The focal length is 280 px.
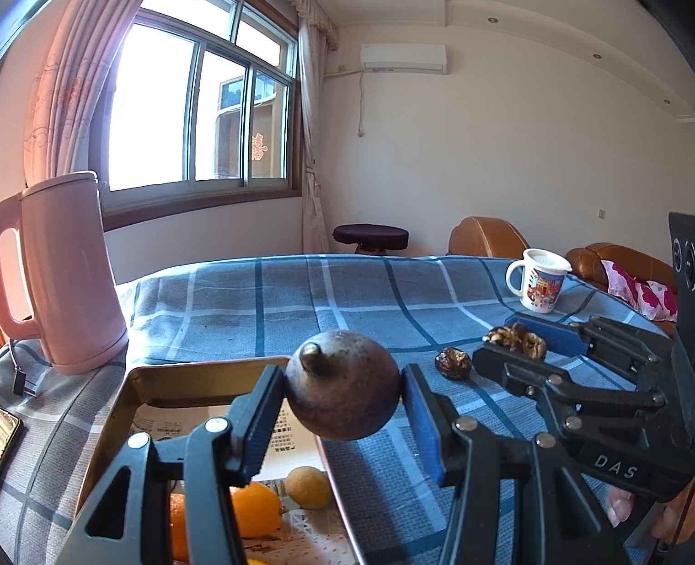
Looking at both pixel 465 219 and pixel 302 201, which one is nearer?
pixel 465 219

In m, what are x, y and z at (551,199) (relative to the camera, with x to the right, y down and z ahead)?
(1.902, -0.803, 2.018)

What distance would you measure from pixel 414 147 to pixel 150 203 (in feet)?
6.998

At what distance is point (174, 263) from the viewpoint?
1.150 m

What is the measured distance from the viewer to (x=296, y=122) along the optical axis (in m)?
2.097

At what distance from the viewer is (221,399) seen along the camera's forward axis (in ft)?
0.696

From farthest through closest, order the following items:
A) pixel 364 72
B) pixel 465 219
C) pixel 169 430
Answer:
pixel 364 72
pixel 465 219
pixel 169 430

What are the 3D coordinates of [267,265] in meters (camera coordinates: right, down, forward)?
(-0.124, -0.027, 0.422)

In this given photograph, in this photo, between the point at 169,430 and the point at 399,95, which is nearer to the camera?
the point at 169,430

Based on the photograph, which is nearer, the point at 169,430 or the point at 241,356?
the point at 169,430

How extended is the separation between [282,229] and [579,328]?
2.190 meters

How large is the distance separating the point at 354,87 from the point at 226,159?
1513 millimetres

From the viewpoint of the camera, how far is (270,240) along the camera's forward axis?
2011 mm

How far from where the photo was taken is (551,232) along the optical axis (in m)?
2.112

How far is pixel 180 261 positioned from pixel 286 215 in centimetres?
113.9

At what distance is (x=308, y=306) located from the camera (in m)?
0.381

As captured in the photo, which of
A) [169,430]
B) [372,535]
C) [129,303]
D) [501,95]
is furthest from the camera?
[501,95]

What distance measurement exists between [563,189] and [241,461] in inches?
116.24

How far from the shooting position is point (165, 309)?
1.109ft

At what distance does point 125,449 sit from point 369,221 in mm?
2622

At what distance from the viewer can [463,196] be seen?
2.282 metres

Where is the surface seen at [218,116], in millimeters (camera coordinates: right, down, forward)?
(-777, -1027, 1361)

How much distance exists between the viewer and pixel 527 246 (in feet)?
4.054
